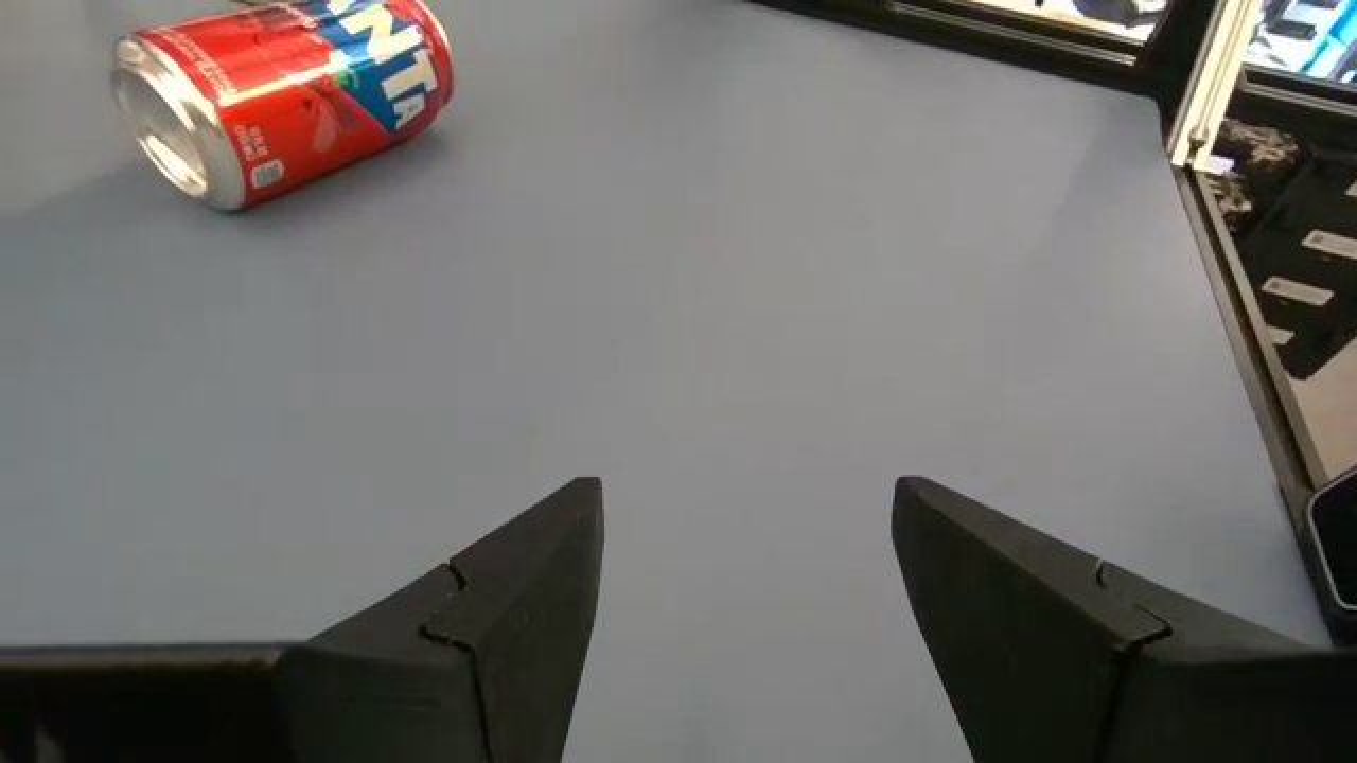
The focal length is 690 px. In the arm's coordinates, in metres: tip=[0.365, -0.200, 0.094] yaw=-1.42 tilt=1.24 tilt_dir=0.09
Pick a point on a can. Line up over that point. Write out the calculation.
Can: at (270, 92)
Going straight down, the gripper lands at: (663, 752)
Offset right in the picture ~ -0.173 m
Offset up in the picture ~ 0.211 m
Picture right, in the arm's axes = (cos(yaw), sin(yaw)) = (cos(-1.42), sin(-1.42)) = (0.150, -0.989)
Picture up, in the arm's axes = (-sin(yaw), cos(yaw)) = (0.989, 0.150)
Move = offset right * picture right + offset up * picture up = -0.173 * (0.150, -0.989) + 0.211 * (0.989, 0.150) = (0.183, 0.203) m
Target = tip + move = (0.365, -0.200) + (0.183, 0.203) = (0.548, 0.003) m
Distance to move = sqrt(0.183**2 + 0.203**2) = 0.273 m
Lined up already (within 0.02 m)? 0.273 >= 0.02, so no
